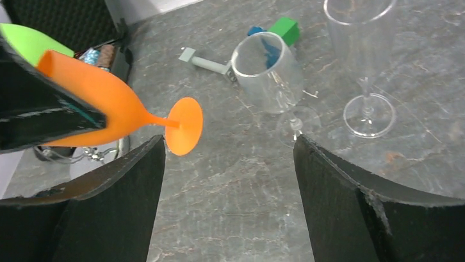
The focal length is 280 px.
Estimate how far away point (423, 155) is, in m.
0.332
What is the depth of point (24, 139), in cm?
19.7
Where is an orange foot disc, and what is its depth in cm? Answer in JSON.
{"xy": [185, 112], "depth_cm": 35.2}
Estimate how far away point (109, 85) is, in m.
0.259
